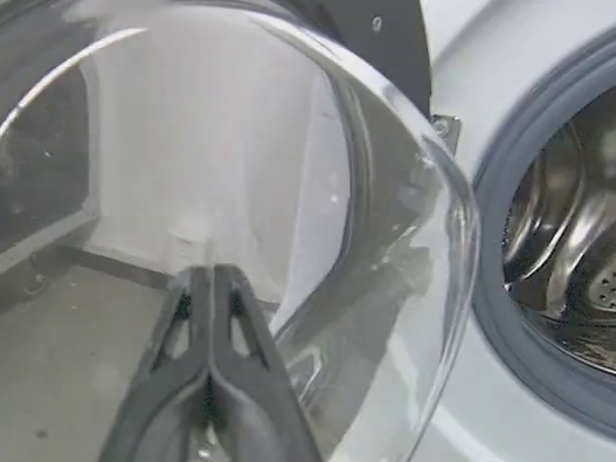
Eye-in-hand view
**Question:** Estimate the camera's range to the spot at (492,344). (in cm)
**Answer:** 49.8 centimetres

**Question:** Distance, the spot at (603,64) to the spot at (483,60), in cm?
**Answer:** 7.6 centimetres

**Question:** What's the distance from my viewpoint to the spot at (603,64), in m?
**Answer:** 0.411 metres

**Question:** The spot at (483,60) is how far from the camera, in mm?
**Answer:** 432 millimetres

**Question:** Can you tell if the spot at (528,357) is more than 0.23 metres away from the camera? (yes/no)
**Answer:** yes

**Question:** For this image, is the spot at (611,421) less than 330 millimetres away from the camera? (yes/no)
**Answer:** no

